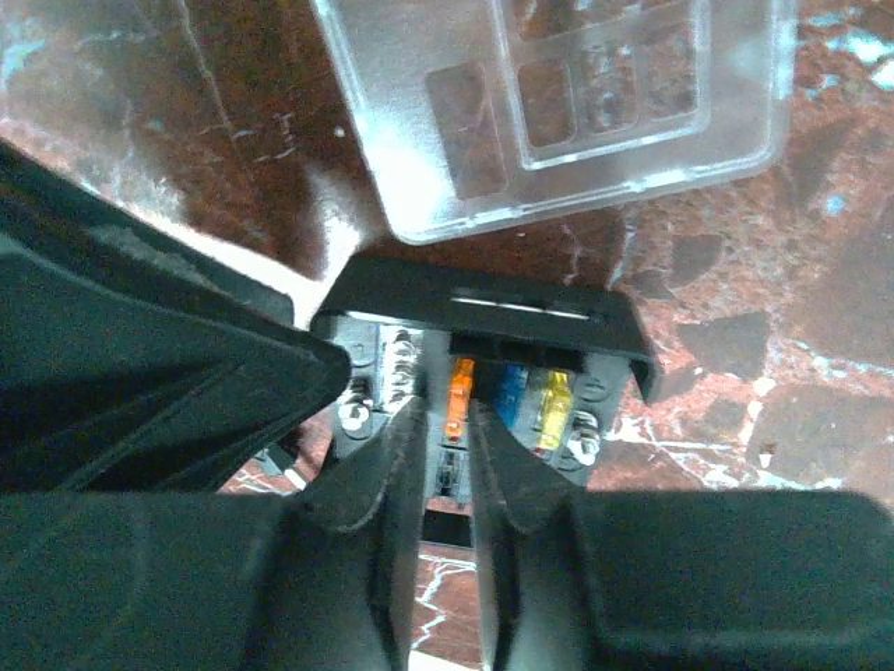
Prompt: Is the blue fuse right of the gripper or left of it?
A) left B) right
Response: B)

